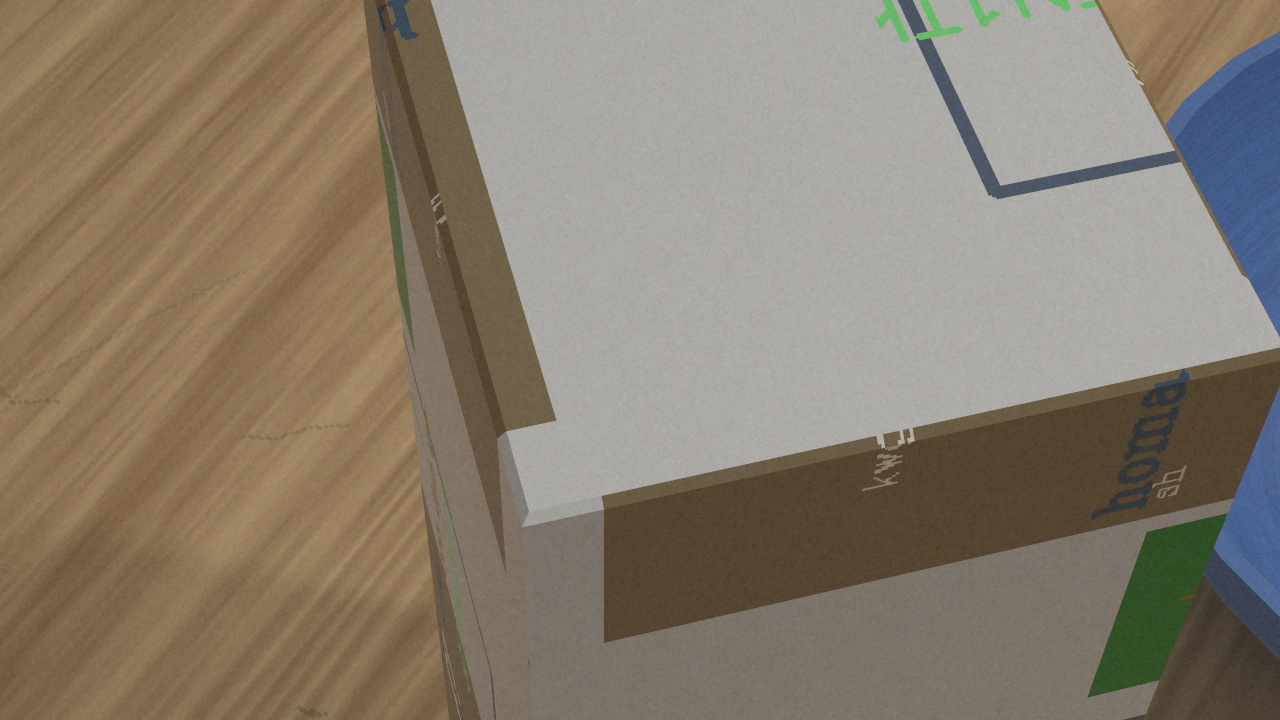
camera distance: pixel [93, 623] less than pixel [943, 49]? Yes or no?
No

How far off is pixel [1227, 616] from whoever took this picture? Reply in plain English.
Looks like 40.1 centimeters.

Of pixel [1080, 711] and pixel [642, 240], which has the smaller depth? Reply in plain English.
Pixel [642, 240], by the look of it.

Camera distance of pixel [792, 55]? Reply in plain English.
Depth: 21.1 centimeters.

Need depth of pixel [519, 372] from the camera. Reply in plain English.
I'd say 19.0 centimeters.

How far apart, point to point, are pixel [792, 55] and pixel [1227, 616]? Reply in plain English.
22.1 centimeters

Give an estimate of the distance between pixel [519, 372] and pixel [943, 49]. Reply in plain English.
Somewhere around 5.3 centimeters.

How much distance lies between pixel [1080, 711] and pixel [93, 623], point to point? Reply in plain English.
21.2 centimeters

